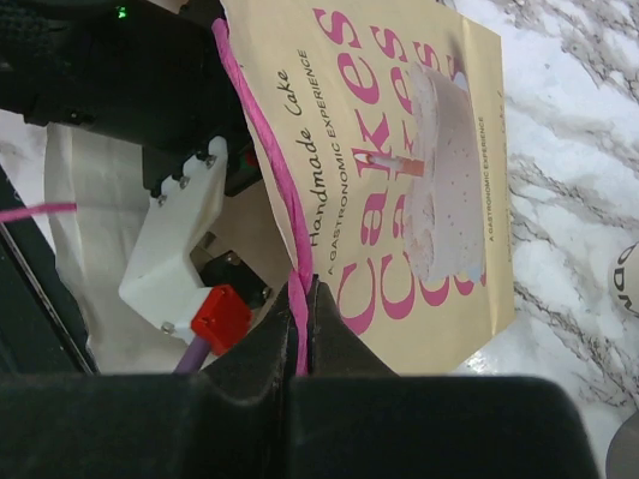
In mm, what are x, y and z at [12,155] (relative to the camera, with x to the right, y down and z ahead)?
(-291, -80, 447)

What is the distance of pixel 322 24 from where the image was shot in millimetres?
181

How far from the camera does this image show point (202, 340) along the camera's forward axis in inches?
6.67

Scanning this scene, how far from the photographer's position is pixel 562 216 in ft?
1.279

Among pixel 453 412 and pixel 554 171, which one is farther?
pixel 554 171

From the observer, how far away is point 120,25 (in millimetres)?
157

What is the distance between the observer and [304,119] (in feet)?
0.519

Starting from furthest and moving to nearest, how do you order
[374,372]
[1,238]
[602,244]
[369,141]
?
[1,238] → [602,244] → [369,141] → [374,372]

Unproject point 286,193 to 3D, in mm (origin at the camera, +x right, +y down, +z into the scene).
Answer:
(-9, -13, 133)

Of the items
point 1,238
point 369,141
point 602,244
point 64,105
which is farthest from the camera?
point 1,238

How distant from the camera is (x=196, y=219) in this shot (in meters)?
0.175

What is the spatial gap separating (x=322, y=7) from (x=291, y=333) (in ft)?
0.459

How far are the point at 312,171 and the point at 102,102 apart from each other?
7.9cm

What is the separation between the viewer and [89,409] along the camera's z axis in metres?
0.033

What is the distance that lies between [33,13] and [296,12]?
9.8cm

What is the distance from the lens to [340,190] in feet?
0.555

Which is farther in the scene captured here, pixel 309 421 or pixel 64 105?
pixel 64 105

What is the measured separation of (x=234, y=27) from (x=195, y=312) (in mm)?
97

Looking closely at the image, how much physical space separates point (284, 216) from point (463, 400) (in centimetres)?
10.5

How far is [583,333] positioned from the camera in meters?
0.377

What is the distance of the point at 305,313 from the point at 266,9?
0.345 feet

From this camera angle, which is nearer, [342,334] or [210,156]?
[342,334]

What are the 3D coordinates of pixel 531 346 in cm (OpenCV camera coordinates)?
(17.2, 8.7, 38.0)
